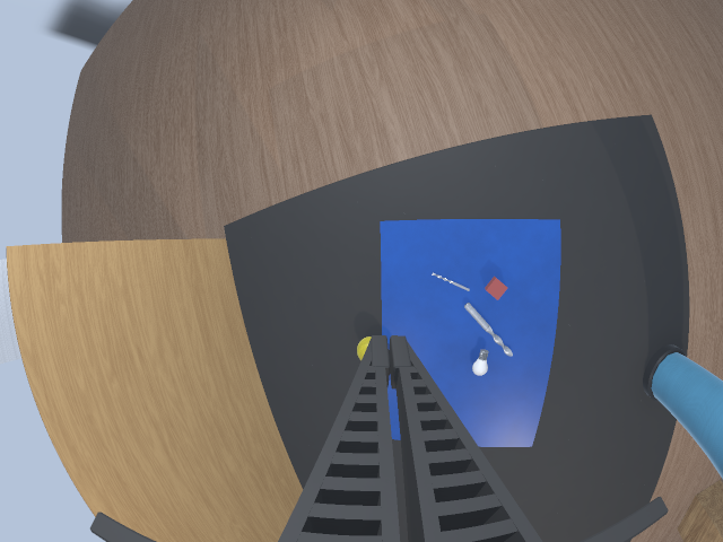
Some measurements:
A string stretched from the block at (496, 288) to the bulb at (481, 364) would measure 4.0 inches.
Of the bulb at (481, 364) and point (254, 237), the more remote from the camera is point (254, 237).
As far as I can tell, point (569, 263) is 12.6 inches from the camera.
The distance between the lens and point (52, 376) is 9.0 inches.
Measured point to point, point (569, 263) and point (254, 237) are 18.9 inches apart.
The 3D distance between point (462, 315) and point (155, 421) comes to 20.9 inches.
Point (533, 272) sits 13.2 inches from the camera.
